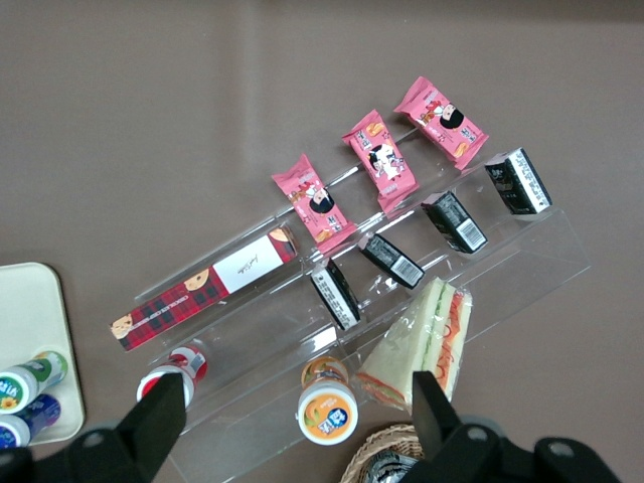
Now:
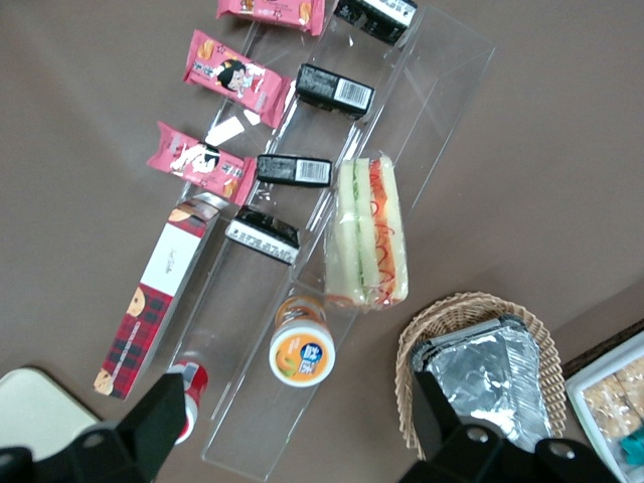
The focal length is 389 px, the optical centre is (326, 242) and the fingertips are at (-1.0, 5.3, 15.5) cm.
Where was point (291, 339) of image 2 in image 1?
[329, 397]
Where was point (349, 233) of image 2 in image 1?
[422, 341]
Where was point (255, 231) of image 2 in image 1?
[334, 287]
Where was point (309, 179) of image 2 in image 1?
[401, 275]
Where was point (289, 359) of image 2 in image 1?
[317, 412]
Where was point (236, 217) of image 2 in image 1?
[327, 268]
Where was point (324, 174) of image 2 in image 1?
[414, 278]
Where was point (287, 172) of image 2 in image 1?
[388, 259]
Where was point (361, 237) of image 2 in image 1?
[430, 350]
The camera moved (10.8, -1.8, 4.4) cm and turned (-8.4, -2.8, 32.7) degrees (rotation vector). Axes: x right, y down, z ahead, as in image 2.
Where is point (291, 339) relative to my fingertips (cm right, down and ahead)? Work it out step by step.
In image 1: (329, 397)
Lens distortion: small
Without the rotation = (329, 397) rotated by (8.4, 2.8, -32.7) degrees = (411, 308)
Shift in x = 411 - 291 = 120 px
Pixels from centre = 411 - 326 = 85 px
Depth = (focal length × move right - pixels from centre × move ahead) / shift = (389 × 10.8 - 85 × 4.4) / 120 = (4201.2 - 374) / 120 = 3827.2 / 120 = 31.9 cm
Right of the camera = (x - centre x) × depth / focal length = (291 - 326) × 31.9 / 389 = -2.9 cm
Down from the camera = (y - centre y) × depth / focal length = (339 - 242) × 31.9 / 389 = 8.0 cm
From the fingertips = (right, down, depth) - fingertips = (-2.9, 8.0, 31.9) - (-1.0, 5.3, 15.5) = (-1.9, 2.7, 16.4) cm
Would the fingertips close on that exact spot? no
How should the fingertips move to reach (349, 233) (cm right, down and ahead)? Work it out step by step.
In image 1: (422, 341)
Lens distortion: small
Without the rotation = (422, 341) rotated by (8.4, 2.8, -32.7) degrees = (463, 214)
Shift in x = 463 - 349 = 114 px
Pixels from centre = 463 - 326 = 137 px
Depth = (focal length × move right - pixels from centre × move ahead) / shift = (389 × 10.8 - 137 × 4.4) / 114 = (4201.2 - 602.8) / 114 = 3598.4 / 114 = 31.6 cm
Right of the camera = (x - centre x) × depth / focal length = (349 - 326) × 31.6 / 389 = 1.9 cm
Down from the camera = (y - centre y) × depth / focal length = (233 - 242) × 31.6 / 389 = -0.7 cm
From the fingertips = (right, down, depth) - fingertips = (1.9, -0.7, 31.6) - (-1.0, 5.3, 15.5) = (2.9, -6.0, 16.1) cm
Would the fingertips close on that exact spot? no
